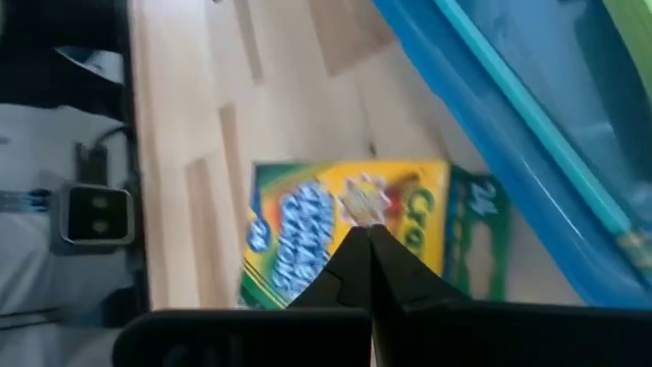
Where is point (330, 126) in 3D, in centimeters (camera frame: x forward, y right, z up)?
(17.7, 0.1, 3.1)

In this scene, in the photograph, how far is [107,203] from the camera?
0.24m

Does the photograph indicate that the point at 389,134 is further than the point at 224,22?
No

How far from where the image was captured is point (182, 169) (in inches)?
9.42

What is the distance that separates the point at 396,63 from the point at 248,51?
0.11m

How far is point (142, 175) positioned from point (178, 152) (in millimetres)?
48

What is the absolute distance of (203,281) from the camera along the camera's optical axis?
0.691ft

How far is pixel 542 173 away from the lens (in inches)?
4.60

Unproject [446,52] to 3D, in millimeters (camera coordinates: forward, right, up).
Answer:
(144, 52, 58)

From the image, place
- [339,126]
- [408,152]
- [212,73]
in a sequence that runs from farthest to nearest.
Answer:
1. [212,73]
2. [339,126]
3. [408,152]

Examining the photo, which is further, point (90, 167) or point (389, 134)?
point (90, 167)

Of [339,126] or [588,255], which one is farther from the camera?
[339,126]

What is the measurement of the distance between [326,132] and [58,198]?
18.9cm

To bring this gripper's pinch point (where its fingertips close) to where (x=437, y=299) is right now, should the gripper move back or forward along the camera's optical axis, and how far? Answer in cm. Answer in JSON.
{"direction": "back", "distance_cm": 4.7}

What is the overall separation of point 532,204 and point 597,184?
0.067ft

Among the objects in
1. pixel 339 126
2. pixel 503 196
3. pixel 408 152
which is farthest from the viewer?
pixel 339 126

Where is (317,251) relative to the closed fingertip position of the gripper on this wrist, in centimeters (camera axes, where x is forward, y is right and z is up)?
(2.1, -1.5, -0.7)

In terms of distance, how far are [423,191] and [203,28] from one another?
0.22m

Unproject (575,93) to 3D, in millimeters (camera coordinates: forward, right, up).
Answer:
(120, 91, 34)

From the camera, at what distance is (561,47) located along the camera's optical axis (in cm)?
12.5

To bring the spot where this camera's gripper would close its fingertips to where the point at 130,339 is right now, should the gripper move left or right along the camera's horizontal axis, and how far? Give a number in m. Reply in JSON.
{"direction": "left", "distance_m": 0.032}

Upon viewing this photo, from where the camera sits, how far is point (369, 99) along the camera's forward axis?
0.548 ft

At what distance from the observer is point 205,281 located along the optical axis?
20.9 centimetres

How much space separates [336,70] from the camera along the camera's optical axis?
0.591ft

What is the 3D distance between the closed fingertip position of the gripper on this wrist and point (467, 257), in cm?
5.2

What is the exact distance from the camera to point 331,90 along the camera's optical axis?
180 mm
